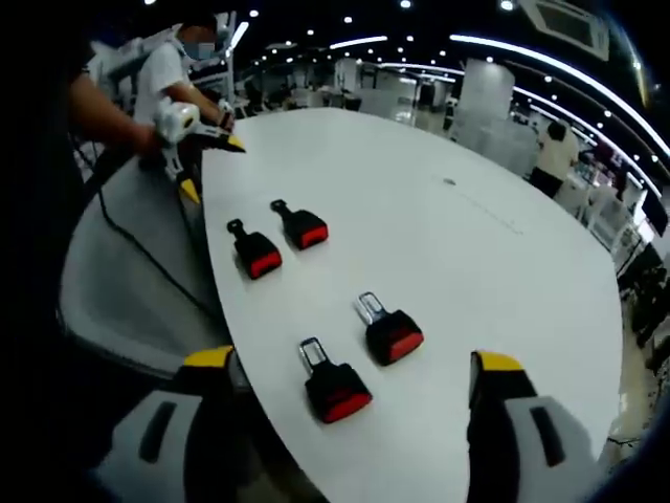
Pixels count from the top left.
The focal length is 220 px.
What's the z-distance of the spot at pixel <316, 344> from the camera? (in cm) 22.9 centimetres
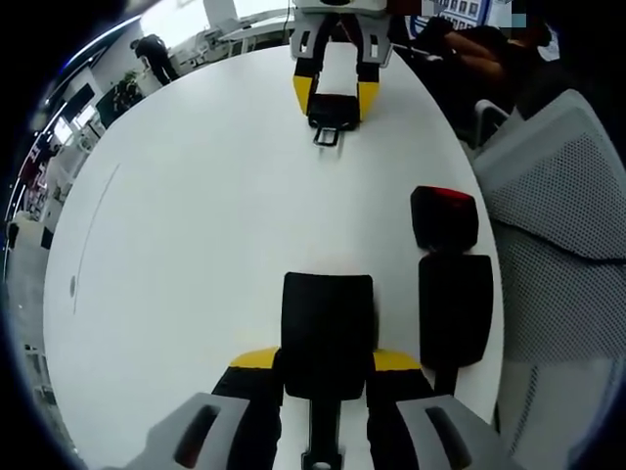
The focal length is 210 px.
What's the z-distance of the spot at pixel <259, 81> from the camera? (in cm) 25.5 centimetres
